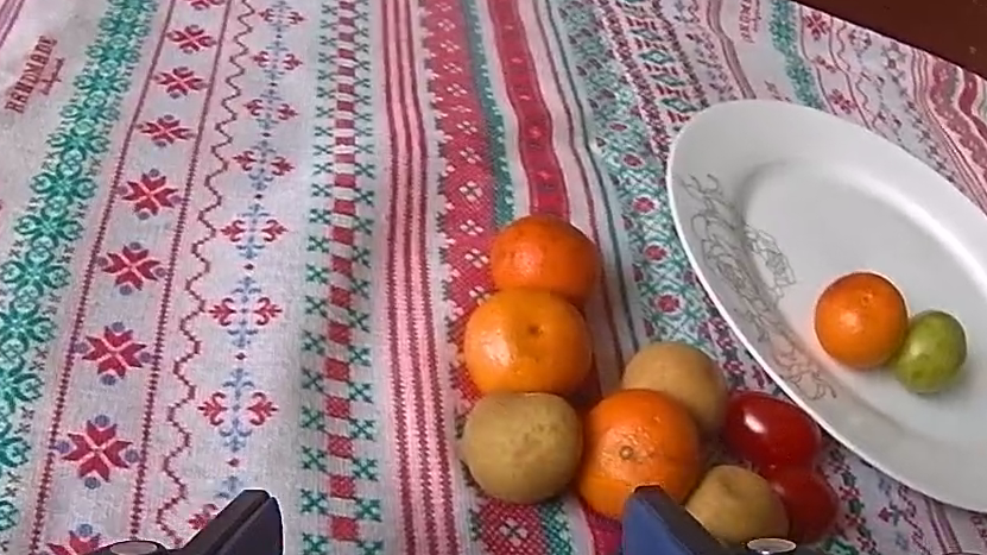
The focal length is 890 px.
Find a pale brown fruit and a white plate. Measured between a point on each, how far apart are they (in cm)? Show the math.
Pale brown fruit: at (517, 436), depth ~ 19.8 cm
White plate: at (788, 200), depth ~ 33.5 cm
Gap across the image ~ 13.7 cm
Depth gap = 33.5 - 19.8 = 13.7 cm
Total distance = sqrt(gap across the image**2 + depth gap**2) = sqrt(13.7**2 + 13.7**2) = 19.4 cm
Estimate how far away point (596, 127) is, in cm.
33.3
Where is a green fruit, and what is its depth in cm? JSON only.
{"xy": [932, 351], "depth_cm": 26.4}
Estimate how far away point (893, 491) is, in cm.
24.9
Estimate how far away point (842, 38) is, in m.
0.453
